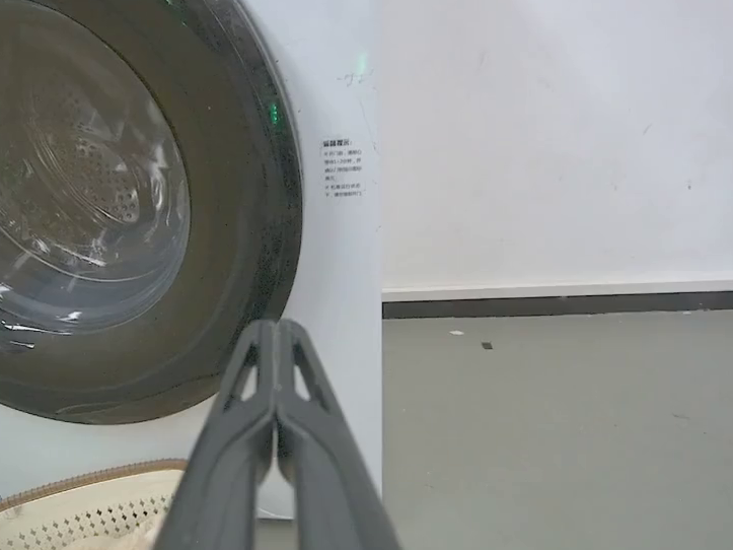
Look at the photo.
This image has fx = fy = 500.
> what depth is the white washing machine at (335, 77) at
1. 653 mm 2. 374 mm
2.
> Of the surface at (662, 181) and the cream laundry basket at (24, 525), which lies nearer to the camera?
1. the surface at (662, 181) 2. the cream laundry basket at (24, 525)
2.
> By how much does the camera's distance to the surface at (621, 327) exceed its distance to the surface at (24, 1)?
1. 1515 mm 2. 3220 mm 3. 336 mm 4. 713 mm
4.
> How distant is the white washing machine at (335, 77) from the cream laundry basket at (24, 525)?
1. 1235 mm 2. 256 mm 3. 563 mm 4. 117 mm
3.
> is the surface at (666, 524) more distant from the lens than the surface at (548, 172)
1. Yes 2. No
2.
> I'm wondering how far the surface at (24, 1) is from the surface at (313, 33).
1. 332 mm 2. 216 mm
2.
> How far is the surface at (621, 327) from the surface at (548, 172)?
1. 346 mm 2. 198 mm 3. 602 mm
1.
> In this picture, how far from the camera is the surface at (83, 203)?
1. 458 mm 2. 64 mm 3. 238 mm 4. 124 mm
1.
